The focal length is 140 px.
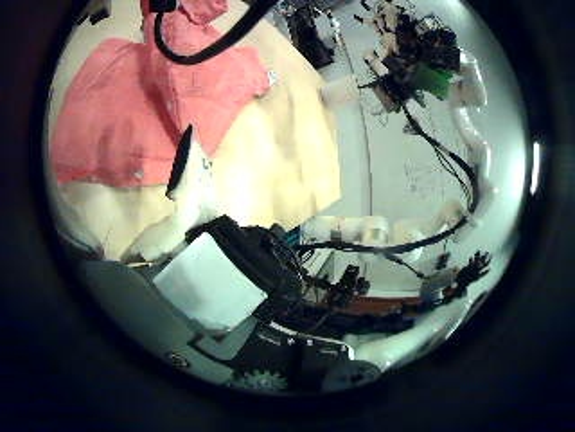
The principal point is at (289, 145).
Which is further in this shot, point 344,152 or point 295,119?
point 344,152

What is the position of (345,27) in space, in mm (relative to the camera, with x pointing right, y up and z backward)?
(719, 1505, -1297)

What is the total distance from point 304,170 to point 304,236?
279 mm

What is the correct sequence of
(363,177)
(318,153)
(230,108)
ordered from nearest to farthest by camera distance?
(230,108)
(318,153)
(363,177)

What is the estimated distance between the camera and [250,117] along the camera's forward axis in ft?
1.049

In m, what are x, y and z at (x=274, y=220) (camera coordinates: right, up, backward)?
(-0.041, -0.197, -0.331)

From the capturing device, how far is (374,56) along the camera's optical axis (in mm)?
206

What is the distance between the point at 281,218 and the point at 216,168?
0.231 meters

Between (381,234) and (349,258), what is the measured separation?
3.769 ft

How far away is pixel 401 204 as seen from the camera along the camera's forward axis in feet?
2.930

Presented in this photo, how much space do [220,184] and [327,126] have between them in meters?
0.651

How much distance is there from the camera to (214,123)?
0.212m

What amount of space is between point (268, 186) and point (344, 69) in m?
1.512

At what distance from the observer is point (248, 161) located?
0.981 ft

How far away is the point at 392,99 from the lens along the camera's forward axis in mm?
212

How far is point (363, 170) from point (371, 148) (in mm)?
203

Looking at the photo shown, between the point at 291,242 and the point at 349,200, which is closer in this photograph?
the point at 291,242

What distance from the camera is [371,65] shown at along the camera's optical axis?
21.2 cm

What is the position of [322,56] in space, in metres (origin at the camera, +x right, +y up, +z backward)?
(0.364, 0.987, -1.318)

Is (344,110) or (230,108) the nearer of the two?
(230,108)

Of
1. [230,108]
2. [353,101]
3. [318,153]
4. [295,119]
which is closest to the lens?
[230,108]

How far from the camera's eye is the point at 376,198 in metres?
1.024

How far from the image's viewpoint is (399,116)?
969 millimetres
